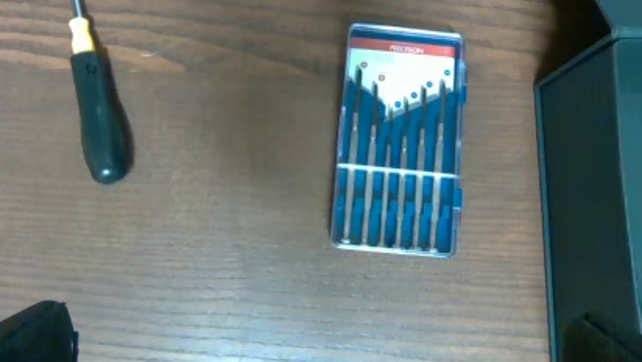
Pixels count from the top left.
How far from the camera would you say the spot at pixel (x=212, y=147) is? Tell me briefly.
Around 29.8 centimeters.

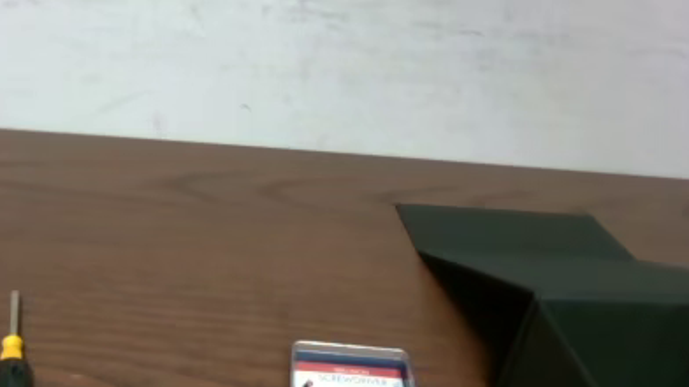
How far from the camera would you say the spot at pixel (x=551, y=359) is? Tell me briefly.
Around 28.8 centimeters.

